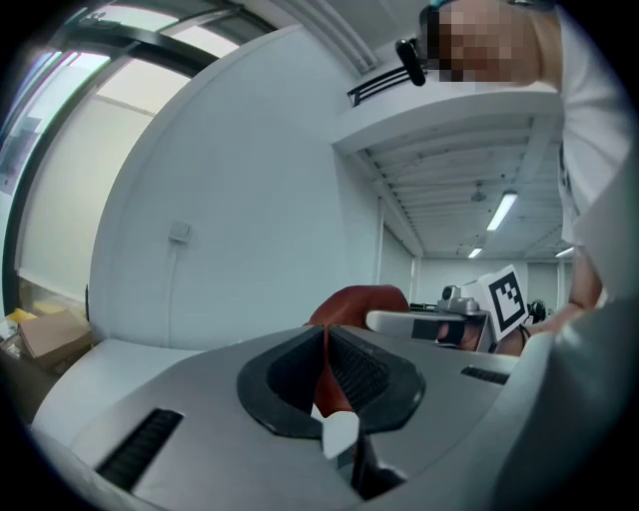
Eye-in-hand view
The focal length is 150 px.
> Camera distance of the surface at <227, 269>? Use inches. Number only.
26.1
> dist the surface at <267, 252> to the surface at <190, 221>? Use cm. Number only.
41.7
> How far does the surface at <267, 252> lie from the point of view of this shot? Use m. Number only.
0.821
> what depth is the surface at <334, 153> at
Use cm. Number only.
126.4
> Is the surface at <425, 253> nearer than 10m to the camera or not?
yes
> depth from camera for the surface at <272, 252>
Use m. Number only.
0.845
